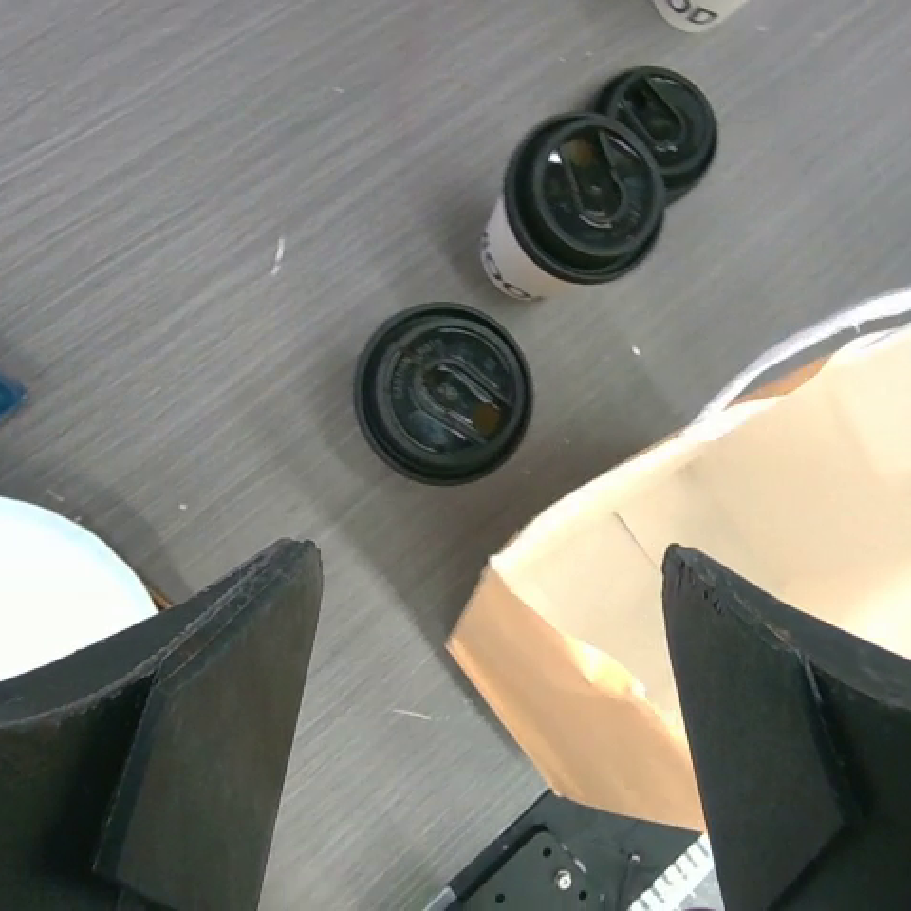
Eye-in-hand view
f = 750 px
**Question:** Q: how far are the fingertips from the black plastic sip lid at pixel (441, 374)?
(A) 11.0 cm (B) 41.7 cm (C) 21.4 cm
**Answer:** (C) 21.4 cm

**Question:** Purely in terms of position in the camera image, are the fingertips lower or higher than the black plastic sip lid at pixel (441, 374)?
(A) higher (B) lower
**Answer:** (B) lower

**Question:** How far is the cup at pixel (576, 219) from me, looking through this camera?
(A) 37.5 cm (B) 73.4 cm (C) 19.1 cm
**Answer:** (A) 37.5 cm

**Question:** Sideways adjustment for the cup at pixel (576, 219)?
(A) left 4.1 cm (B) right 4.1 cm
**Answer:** (B) right 4.1 cm

